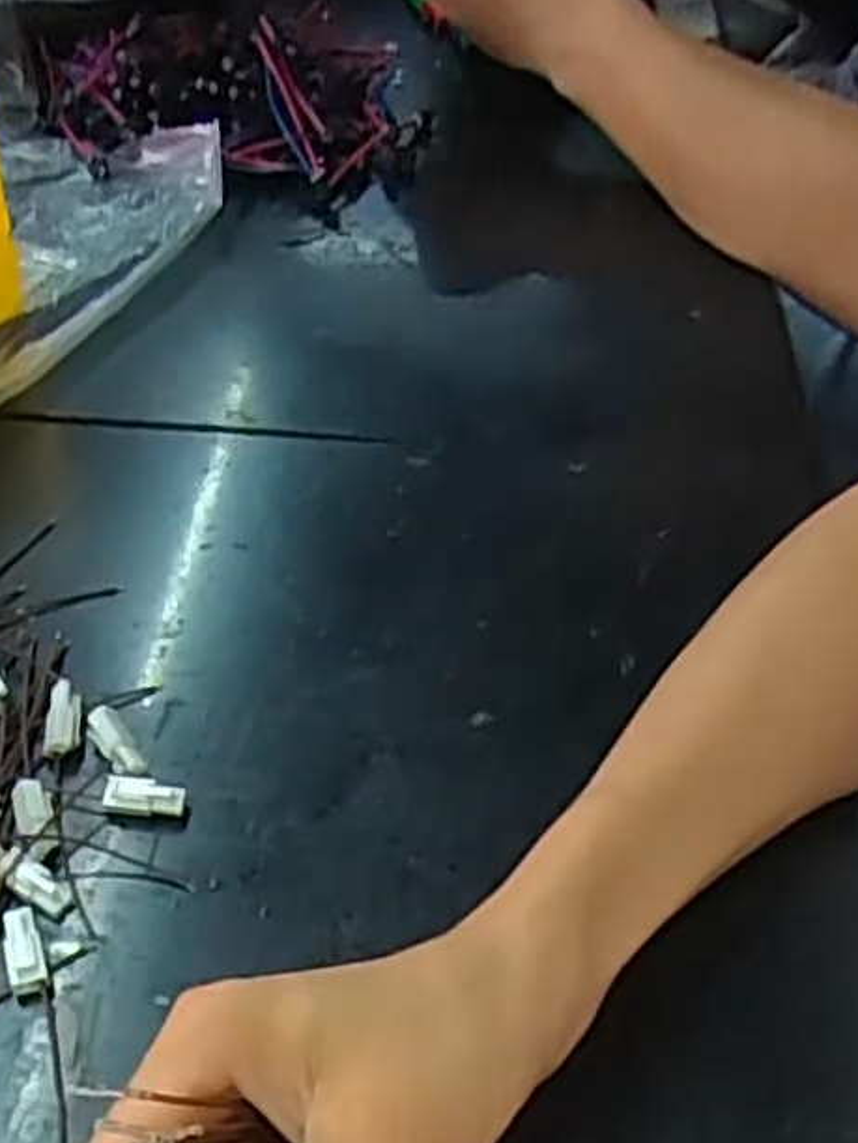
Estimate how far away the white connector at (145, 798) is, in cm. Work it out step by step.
Edge pixels: (101, 795), (187, 803)
Real span ≈ 2.7 cm
Span in the image = sqrt((187 - 101)^2 + (803 - 795)^2) = 86 px
Focal length ≈ 1180 px
Distance = focal length * real span / span in the image = 1180 * 2.7 / 86 = 37.0 cm
